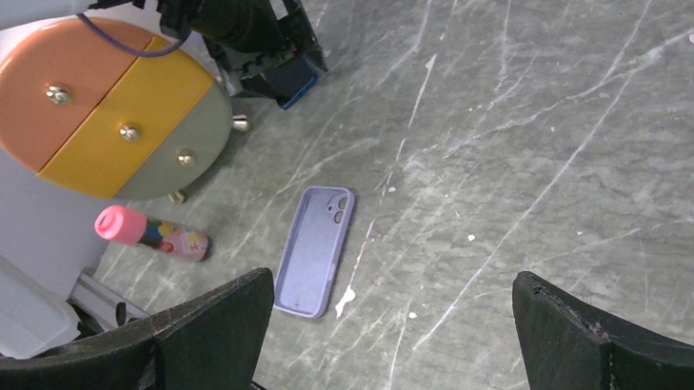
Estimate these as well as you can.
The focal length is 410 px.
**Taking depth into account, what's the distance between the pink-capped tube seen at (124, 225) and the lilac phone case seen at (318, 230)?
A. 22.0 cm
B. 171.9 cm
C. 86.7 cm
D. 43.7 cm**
A.

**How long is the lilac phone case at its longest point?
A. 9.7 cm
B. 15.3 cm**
B.

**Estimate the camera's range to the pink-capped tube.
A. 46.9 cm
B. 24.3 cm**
A.

